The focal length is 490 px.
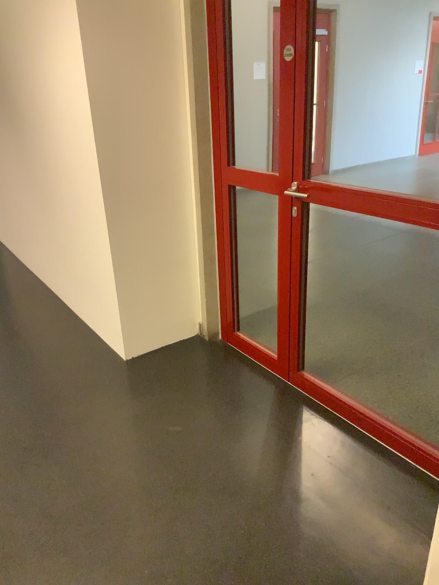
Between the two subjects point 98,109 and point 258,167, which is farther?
point 258,167

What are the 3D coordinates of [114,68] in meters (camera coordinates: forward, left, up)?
(2.36, 0.51, 1.06)

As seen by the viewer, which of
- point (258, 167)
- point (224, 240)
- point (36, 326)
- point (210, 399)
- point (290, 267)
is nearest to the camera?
point (290, 267)

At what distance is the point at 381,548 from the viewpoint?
5.49 ft

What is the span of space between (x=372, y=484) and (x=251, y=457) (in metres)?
0.50

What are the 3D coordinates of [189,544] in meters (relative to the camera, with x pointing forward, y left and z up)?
(1.71, 0.10, -0.91)

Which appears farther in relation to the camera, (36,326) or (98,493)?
(36,326)

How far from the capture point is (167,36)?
96.2 inches

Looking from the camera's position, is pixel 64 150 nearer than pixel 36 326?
Yes

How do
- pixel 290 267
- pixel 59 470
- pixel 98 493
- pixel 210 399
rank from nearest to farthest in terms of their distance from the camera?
pixel 98 493, pixel 59 470, pixel 290 267, pixel 210 399

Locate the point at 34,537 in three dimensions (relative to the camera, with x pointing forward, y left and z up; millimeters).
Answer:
(1770, 670, -914)

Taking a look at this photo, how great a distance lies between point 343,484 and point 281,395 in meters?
0.65

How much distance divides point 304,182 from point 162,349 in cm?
140

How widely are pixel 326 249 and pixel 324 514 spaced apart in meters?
3.06

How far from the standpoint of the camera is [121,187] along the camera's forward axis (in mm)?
2559

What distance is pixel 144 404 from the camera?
98.2 inches

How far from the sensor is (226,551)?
1.69 m

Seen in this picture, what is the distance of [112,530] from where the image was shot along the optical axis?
1778mm

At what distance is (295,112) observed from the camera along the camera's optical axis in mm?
2053

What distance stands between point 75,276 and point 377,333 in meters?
2.00

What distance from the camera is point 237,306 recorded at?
3406mm

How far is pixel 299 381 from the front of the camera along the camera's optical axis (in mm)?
2492

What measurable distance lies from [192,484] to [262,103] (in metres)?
2.12
